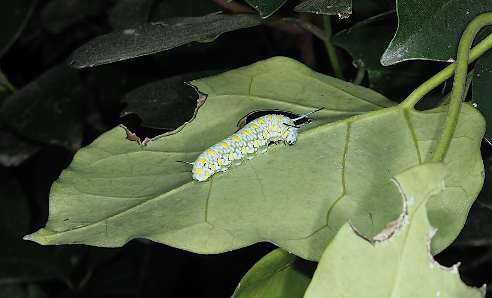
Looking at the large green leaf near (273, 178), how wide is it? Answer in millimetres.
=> 53
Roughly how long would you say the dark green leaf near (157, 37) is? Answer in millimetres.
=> 67
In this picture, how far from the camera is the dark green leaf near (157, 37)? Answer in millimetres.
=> 239
